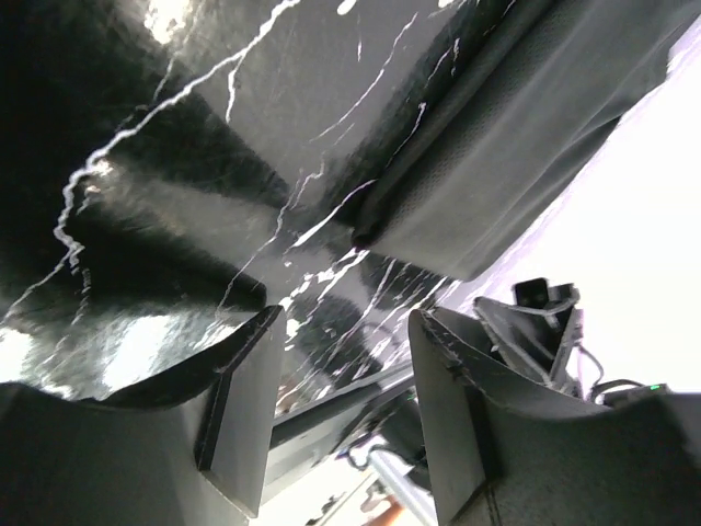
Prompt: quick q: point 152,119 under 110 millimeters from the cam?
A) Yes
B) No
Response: A) Yes

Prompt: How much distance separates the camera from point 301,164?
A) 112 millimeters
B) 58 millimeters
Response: A) 112 millimeters

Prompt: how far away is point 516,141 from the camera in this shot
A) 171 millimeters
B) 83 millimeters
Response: A) 171 millimeters

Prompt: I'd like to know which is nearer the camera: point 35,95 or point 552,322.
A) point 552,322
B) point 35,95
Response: B) point 35,95

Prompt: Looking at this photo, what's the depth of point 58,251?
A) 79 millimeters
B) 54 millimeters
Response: A) 79 millimeters

